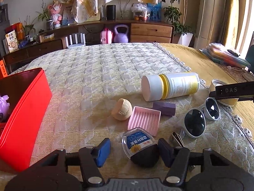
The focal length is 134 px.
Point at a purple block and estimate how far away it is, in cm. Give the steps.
Location: (164, 108)
Edges: (152, 107), (175, 110)
Span in pixels = √((175 - 152)² + (110 - 107)²) = 23 px
Physical span ≈ 3.8 cm
Distance = focal length · physical span / span in pixels = 134 · 3.8 / 23 = 22.1 cm
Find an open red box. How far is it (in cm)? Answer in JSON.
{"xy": [29, 111], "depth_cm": 14.9}
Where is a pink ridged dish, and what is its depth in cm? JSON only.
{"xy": [144, 119], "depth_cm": 19.7}
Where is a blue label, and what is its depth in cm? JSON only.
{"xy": [138, 145], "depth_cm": 15.0}
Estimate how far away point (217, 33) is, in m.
1.262
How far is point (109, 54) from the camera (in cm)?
40.2
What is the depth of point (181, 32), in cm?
135.3
